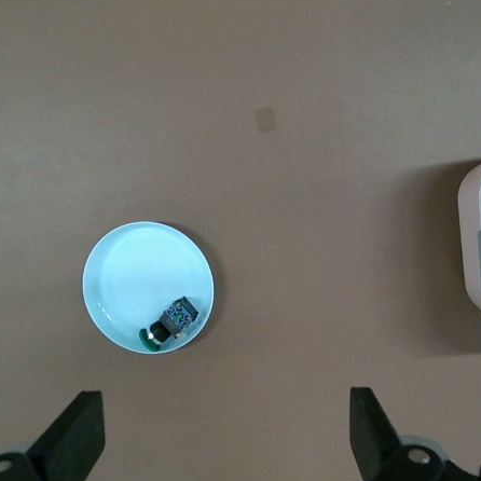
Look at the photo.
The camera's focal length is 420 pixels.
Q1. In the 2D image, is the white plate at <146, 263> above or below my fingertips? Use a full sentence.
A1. In the 2D image, the white plate at <146, 263> is above the fingertips.

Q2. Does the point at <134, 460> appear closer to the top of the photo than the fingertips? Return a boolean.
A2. False.

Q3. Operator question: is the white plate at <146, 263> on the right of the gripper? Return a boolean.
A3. False

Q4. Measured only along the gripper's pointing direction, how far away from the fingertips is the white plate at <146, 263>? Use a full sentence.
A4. The approach-axis offset between the TCP and the white plate at <146, 263> is 16.7 inches.

